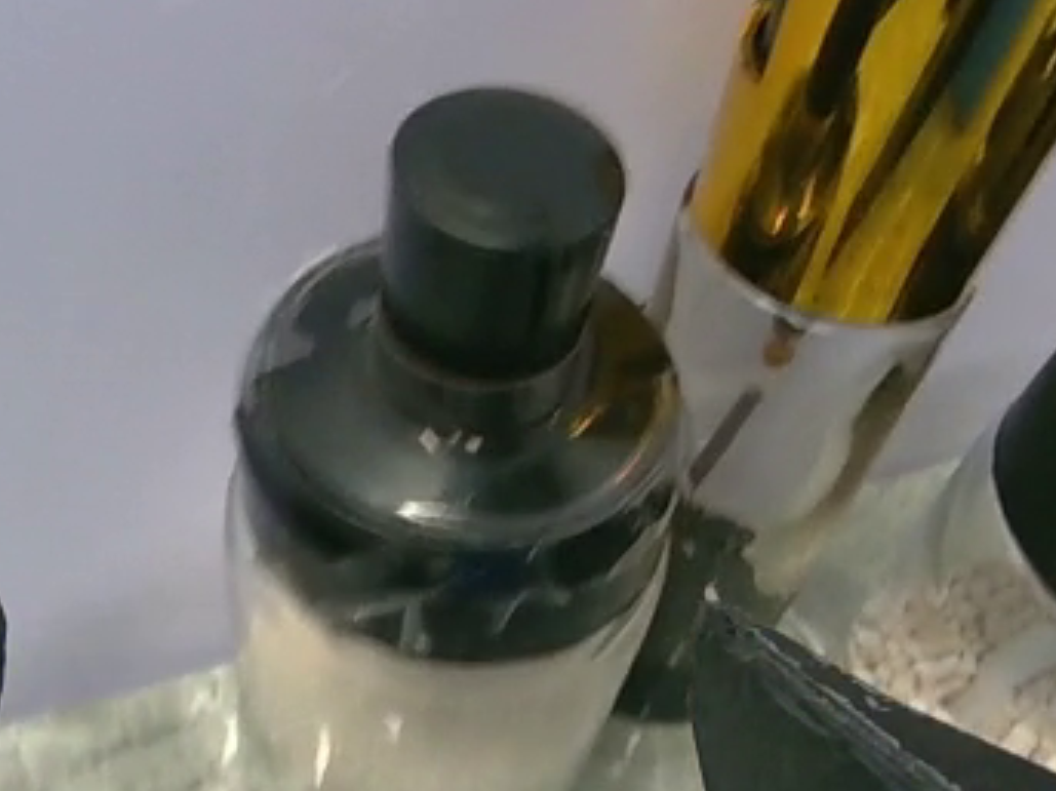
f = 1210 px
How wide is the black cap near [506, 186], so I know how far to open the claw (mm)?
22 mm
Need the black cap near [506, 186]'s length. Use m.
0.03 m
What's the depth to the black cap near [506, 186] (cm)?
12 cm
